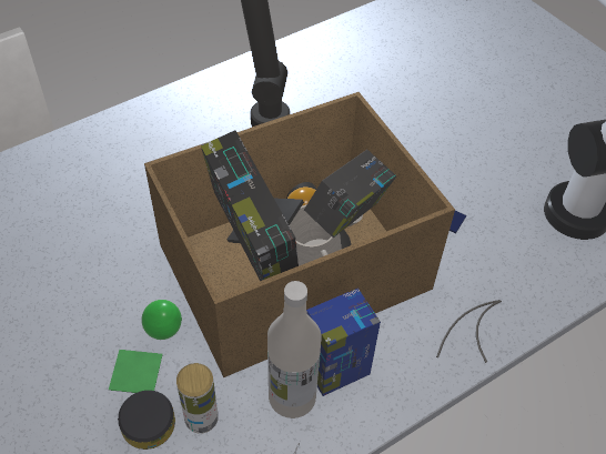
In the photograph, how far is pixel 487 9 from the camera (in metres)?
1.877

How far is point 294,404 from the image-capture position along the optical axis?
1.166m

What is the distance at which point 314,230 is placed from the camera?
132.5 centimetres

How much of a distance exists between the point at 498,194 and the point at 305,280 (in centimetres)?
54.3

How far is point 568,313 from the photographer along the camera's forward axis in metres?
1.340

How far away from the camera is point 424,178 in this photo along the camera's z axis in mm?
1230

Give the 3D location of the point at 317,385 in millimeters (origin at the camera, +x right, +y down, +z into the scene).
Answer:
(24, 253, 1230)

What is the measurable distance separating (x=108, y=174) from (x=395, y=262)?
2.060 ft

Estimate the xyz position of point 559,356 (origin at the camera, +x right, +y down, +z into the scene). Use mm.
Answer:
(752, 381, 2295)

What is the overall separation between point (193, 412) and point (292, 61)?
2.978ft

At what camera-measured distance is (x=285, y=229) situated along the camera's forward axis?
1.053 meters

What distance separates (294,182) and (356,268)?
1.041 ft

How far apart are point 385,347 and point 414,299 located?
11.3 centimetres

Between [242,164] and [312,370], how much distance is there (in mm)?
311

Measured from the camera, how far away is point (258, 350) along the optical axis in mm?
1228

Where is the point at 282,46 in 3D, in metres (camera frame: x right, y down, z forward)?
(-0.048, -0.421, 1.775)

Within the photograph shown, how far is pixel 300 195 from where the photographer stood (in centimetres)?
132.6

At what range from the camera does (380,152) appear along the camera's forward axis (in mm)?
1344
